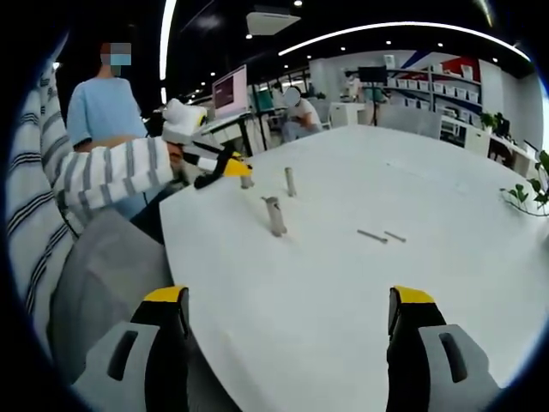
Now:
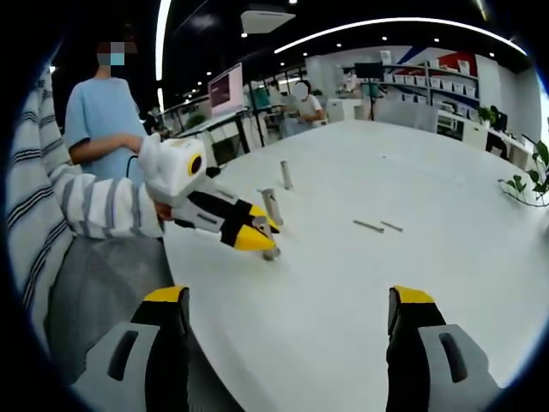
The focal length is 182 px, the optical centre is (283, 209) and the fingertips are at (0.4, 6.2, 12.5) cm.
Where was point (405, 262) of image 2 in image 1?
[407, 271]
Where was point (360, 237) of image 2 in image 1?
[363, 246]
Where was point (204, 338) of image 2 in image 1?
[203, 338]
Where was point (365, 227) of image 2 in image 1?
[369, 238]
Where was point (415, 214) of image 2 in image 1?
[418, 223]
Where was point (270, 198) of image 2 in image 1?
[274, 207]
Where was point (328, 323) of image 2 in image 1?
[329, 329]
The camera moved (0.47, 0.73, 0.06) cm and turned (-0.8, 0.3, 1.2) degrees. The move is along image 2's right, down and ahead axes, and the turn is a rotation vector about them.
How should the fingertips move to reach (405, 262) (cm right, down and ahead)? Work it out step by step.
Match in image 1: (407, 271)
Lens distortion: too large to triangulate
Depth ≈ 19.2 cm
Right of the camera ≈ 15.9 cm
Down from the camera ≈ 7.0 cm
From the fingertips = (right, down, depth) - fingertips = (15.9, 7.0, 19.2) - (0.4, 6.2, 12.5) = (15.5, 0.8, 6.7) cm
Between the fingers? no
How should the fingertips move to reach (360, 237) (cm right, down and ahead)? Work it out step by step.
Match in image 1: (363, 246)
Lens distortion: small
Without the rotation = (363, 246) rotated by (0.8, -0.3, -1.2) degrees = (362, 242)
Shift in y = 242 - 237 = 5 px, too small to triangulate
Depth ≈ 24.7 cm
Right of the camera ≈ 11.1 cm
Down from the camera ≈ 4.1 cm
From the fingertips = (right, down, depth) - fingertips = (11.1, 4.1, 24.7) - (0.4, 6.2, 12.5) = (10.7, -2.1, 12.2) cm
Between the fingers? no
